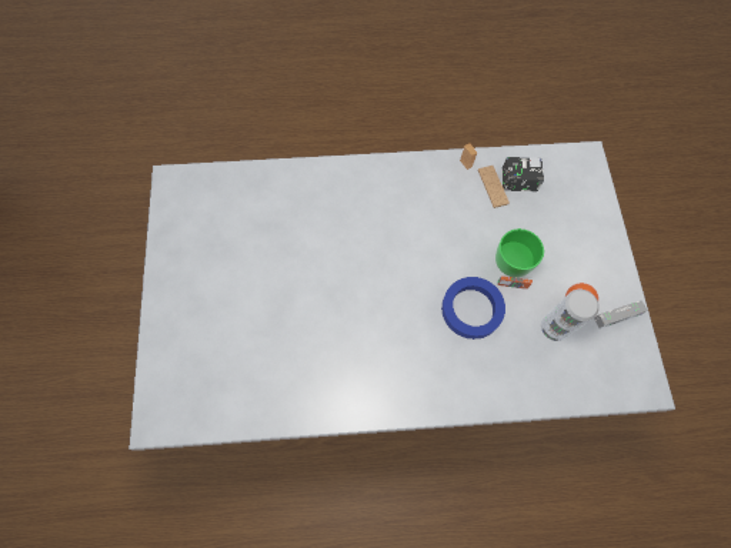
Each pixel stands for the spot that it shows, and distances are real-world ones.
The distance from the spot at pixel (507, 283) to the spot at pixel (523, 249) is 0.084 metres.
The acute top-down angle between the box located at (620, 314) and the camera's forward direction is 70 deg.
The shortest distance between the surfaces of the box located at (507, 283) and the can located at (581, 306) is 0.057 metres.
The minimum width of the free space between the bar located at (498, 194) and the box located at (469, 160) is 0.013 metres.
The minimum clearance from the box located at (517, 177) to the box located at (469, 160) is 0.059 metres.
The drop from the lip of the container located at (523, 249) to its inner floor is 0.044 metres.
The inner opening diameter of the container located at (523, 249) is 0.076 metres.
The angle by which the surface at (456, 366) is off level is 0 deg.
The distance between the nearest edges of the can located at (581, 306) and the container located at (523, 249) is 0.078 metres.
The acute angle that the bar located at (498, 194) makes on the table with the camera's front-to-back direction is 18 deg.
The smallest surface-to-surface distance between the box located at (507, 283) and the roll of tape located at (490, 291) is 0.014 metres.
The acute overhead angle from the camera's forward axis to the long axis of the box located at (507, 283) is 84 deg.
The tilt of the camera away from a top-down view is 22 deg.
